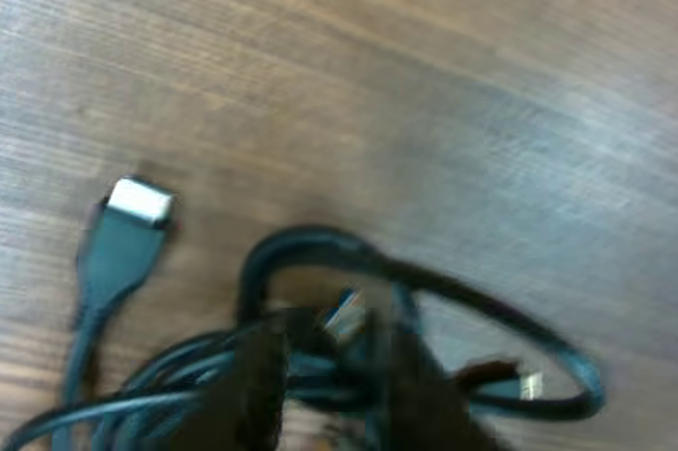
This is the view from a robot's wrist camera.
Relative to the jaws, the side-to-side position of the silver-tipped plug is 6 centimeters to the left.
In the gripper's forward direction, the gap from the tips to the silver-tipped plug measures 6 centimeters.
